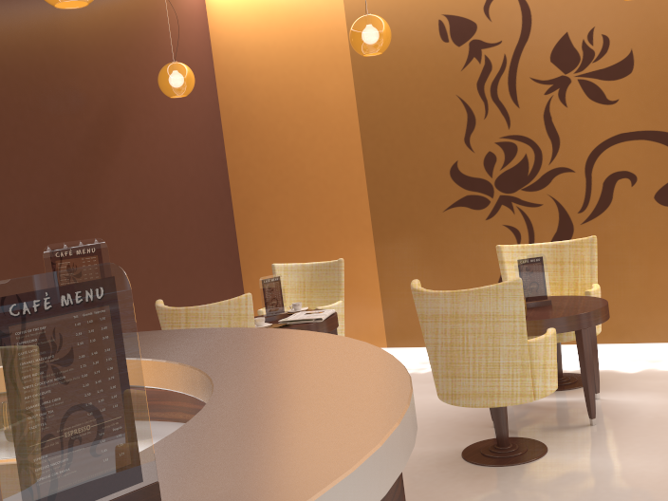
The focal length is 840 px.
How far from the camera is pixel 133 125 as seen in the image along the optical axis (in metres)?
7.16

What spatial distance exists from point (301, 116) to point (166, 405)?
507cm

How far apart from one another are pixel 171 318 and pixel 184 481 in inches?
150

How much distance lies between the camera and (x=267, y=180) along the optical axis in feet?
26.6

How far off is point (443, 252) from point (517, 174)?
0.94 metres

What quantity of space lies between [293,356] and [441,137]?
4.88 m

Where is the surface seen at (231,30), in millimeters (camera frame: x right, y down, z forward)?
(-995, -2124, 8080)

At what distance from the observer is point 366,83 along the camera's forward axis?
7.43 meters

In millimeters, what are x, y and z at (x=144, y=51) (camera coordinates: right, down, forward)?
(-1667, -1752, 7367)

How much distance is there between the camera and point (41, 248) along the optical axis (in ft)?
19.9

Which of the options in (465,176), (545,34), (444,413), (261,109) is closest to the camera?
(444,413)

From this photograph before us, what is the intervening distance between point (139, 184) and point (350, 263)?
2.02m

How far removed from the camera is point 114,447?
1359mm

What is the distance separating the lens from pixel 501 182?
6939 mm

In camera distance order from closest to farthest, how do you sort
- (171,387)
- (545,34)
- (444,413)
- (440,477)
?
(171,387)
(440,477)
(444,413)
(545,34)

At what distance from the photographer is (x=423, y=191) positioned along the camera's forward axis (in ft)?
23.9

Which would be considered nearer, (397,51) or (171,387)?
(171,387)

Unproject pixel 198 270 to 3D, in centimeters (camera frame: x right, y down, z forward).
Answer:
(-125, 19, 781)

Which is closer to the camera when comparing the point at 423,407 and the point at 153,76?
the point at 423,407

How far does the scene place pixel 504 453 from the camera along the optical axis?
4.69 metres

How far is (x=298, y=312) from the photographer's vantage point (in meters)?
6.33

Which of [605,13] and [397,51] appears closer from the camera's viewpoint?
[605,13]

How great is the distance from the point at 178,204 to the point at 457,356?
3910 mm
